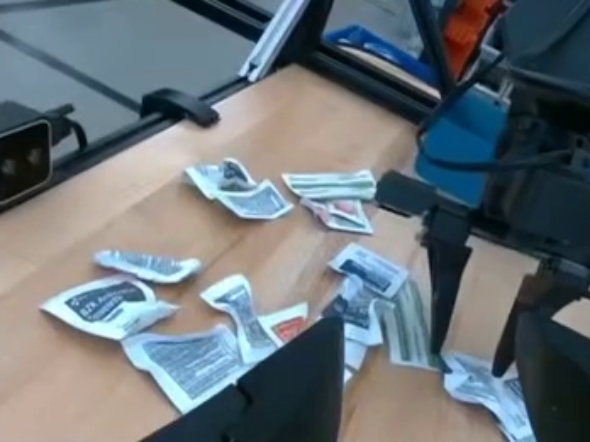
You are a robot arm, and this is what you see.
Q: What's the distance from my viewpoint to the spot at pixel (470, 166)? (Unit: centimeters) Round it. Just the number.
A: 34
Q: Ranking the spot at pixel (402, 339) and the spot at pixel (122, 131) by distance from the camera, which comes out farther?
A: spot at pixel (122, 131)
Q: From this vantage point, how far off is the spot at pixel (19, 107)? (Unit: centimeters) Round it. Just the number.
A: 34
